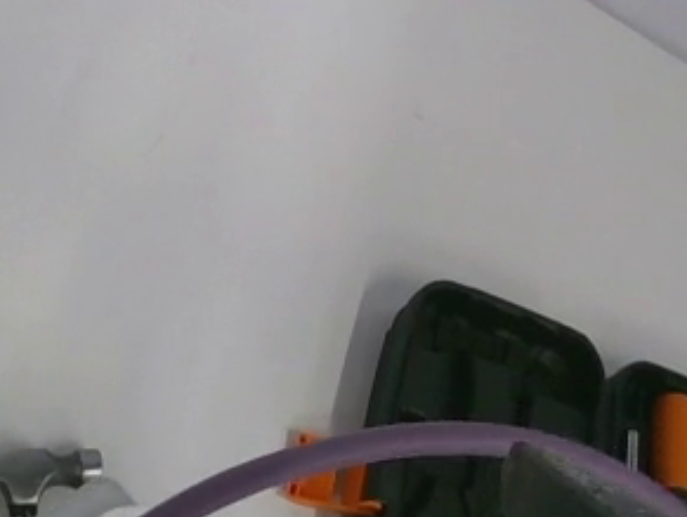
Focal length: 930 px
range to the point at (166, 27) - 21.0 inches
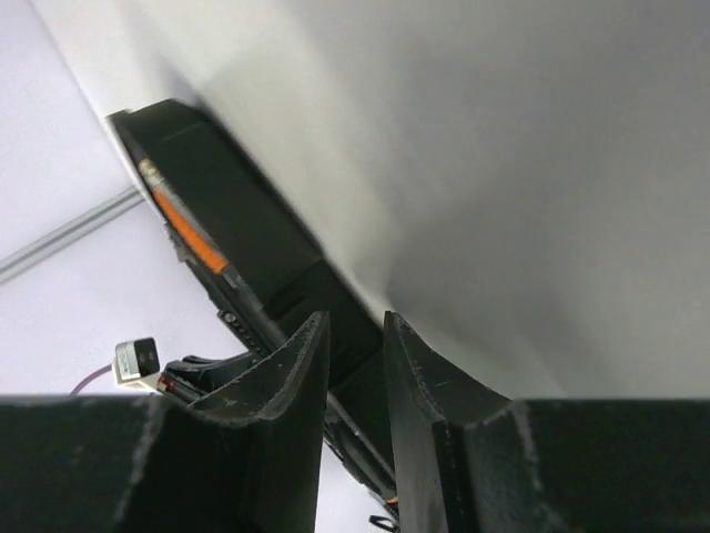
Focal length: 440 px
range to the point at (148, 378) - 18.3 inches
